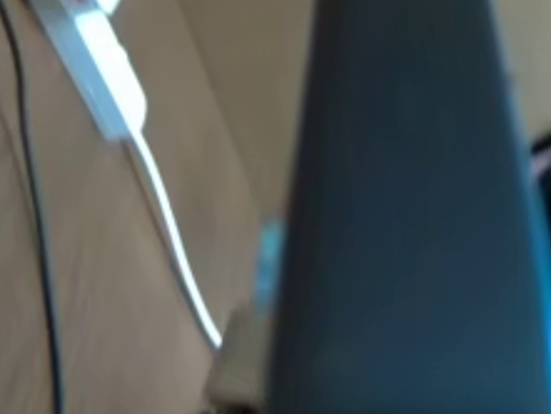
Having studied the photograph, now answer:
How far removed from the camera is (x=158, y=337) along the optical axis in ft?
2.059

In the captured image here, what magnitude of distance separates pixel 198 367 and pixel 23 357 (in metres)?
0.257

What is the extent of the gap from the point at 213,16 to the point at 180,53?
0.082 m

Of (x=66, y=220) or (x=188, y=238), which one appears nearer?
(x=66, y=220)

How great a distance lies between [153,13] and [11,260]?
0.427 m

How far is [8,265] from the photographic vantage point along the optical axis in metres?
0.456

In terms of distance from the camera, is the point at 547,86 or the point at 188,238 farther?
the point at 547,86

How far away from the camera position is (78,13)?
547 millimetres

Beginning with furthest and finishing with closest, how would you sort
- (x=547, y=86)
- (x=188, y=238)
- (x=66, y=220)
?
(x=547, y=86) > (x=188, y=238) > (x=66, y=220)

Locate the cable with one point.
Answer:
(48, 315)

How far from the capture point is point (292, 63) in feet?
3.120

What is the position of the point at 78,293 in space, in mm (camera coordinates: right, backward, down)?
(-123, -528, 53)

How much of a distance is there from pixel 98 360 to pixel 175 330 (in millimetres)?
141

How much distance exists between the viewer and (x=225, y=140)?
0.965 metres

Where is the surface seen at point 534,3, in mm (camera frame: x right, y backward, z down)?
(297, -894, -232)

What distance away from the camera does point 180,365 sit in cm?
65.9

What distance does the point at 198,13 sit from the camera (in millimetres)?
928

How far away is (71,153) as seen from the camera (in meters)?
0.562
